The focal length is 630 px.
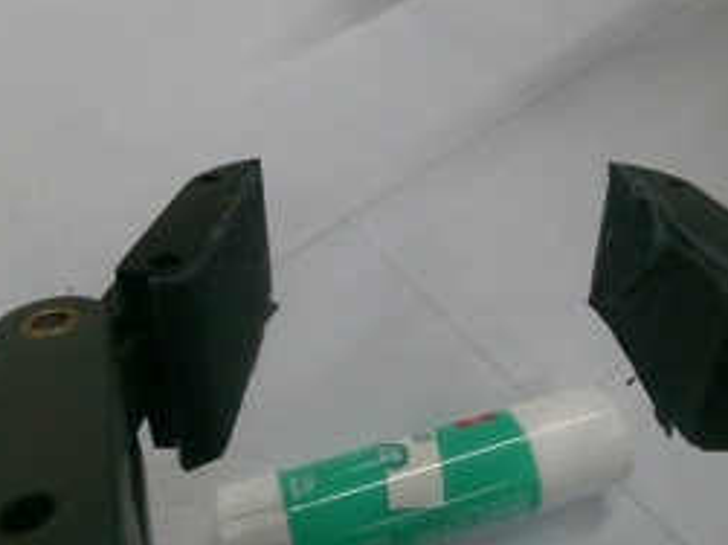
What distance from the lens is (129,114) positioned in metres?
0.23

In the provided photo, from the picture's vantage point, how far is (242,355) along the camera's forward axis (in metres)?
0.10

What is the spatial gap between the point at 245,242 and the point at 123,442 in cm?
4.3

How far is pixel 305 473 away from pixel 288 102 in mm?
149

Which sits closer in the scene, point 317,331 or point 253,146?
point 317,331

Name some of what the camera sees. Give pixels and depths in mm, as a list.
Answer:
- glue stick [424,491]: 138 mm

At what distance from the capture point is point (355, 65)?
0.837ft

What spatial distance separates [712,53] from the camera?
27.2 centimetres

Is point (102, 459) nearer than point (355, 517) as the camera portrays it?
Yes

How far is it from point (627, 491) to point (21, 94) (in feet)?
0.80

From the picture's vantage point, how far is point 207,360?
8.2 centimetres

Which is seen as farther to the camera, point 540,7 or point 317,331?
point 540,7

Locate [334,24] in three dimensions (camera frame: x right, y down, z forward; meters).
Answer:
(-0.012, -0.106, 0.270)

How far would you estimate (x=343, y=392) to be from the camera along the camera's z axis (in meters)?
0.18

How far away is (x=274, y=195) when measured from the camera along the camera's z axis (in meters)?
0.21

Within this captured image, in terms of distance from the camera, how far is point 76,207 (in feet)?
0.68

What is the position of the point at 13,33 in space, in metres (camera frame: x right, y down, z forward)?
(-0.140, -0.096, 0.256)

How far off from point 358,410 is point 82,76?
170mm
